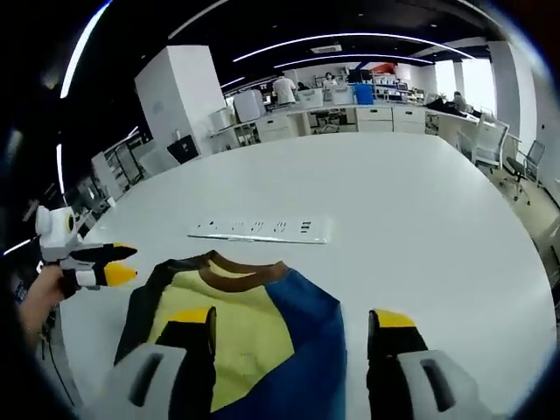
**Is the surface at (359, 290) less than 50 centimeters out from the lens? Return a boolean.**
True

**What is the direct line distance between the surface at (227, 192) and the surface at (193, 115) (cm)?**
About 251.7 centimeters.

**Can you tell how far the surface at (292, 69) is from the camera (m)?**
About 4.172 meters.

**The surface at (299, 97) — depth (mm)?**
About 1695 millimeters.

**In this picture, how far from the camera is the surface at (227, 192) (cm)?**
About 46.0 centimeters.

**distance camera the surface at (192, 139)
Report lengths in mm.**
About 2172 millimeters.

